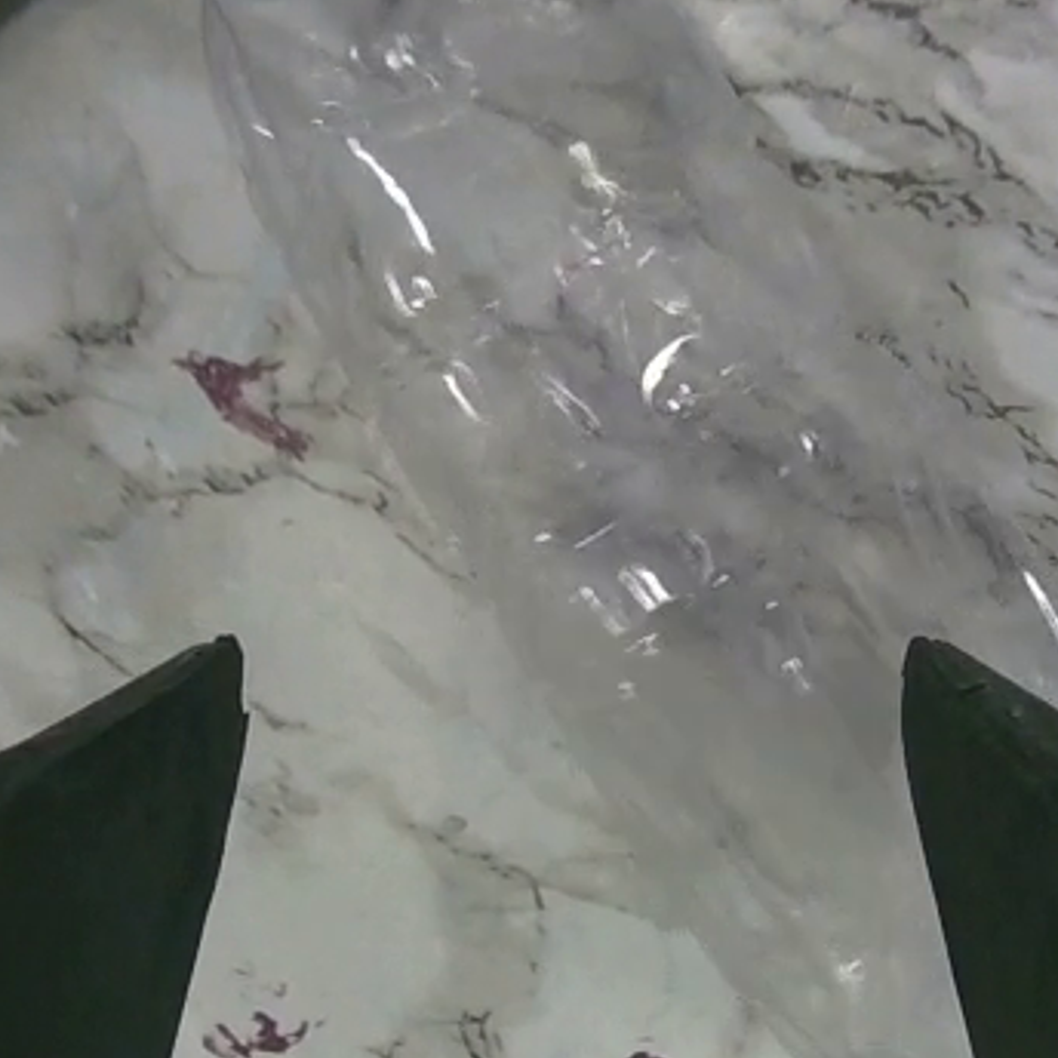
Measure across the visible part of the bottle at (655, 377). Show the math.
Physical size ≈ 7.9 cm
Opposite edges: (435, 514), (833, 268)
Size in pixels = sqrt((833 - 435)^2 + (514 - 268)^2) = 468 px
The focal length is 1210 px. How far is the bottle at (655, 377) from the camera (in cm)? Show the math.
Distance from the camera = focal length * physical size / size in pixels = 1210 * 7.9 / 468 = 20.4 cm
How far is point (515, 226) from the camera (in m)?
0.20
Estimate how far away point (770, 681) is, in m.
0.21
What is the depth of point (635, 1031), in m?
0.23
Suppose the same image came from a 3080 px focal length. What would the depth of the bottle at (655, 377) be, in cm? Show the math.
Distance from the camera = focal length * physical size / size in pixels = 3080 * 7.9 / 468 = 52.0 cm
